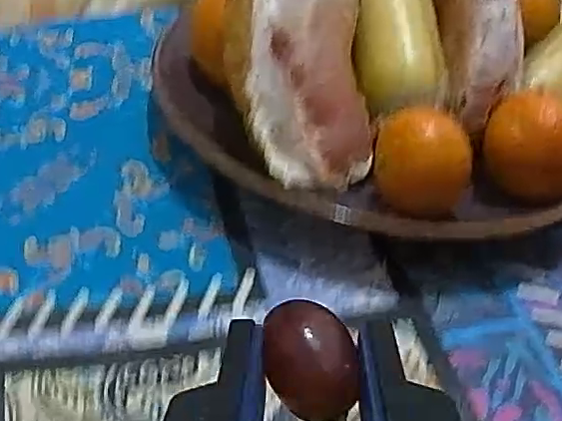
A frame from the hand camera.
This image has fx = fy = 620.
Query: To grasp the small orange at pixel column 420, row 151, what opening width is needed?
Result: roughly 3 cm
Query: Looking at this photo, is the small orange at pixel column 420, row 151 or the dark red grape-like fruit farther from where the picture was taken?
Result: the small orange
